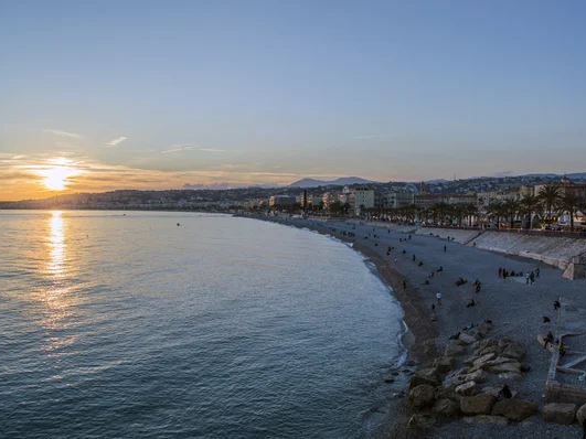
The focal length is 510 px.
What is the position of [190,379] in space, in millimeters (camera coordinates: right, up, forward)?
(-3683, -5772, 18495)

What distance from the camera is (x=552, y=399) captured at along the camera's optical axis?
43.6ft

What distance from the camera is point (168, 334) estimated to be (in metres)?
24.3

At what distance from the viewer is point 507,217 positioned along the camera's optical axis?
79.1 meters

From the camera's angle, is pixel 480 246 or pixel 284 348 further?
pixel 480 246

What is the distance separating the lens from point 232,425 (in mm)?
15075

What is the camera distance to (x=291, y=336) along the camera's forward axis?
23929mm

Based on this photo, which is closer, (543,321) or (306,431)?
(306,431)

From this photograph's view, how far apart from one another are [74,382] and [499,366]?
14.6m

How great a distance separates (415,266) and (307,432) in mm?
33158

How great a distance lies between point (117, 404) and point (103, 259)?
146 feet

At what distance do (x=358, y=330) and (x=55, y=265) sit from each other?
3892 centimetres

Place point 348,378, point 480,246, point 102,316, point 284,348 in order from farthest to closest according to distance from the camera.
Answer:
point 480,246 → point 102,316 → point 284,348 → point 348,378

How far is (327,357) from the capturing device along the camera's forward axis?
68.5 feet

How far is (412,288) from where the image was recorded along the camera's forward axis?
3541 centimetres

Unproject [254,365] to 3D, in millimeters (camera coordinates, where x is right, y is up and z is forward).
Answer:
(-1502, -5707, 20024)

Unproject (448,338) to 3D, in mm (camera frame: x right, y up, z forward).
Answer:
(6806, -5188, 22241)

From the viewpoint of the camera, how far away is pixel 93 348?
22343 millimetres

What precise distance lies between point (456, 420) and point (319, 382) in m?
5.60

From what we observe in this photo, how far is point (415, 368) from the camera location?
1909cm

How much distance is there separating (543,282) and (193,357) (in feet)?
71.6

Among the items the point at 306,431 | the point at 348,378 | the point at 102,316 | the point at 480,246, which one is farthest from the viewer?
the point at 480,246
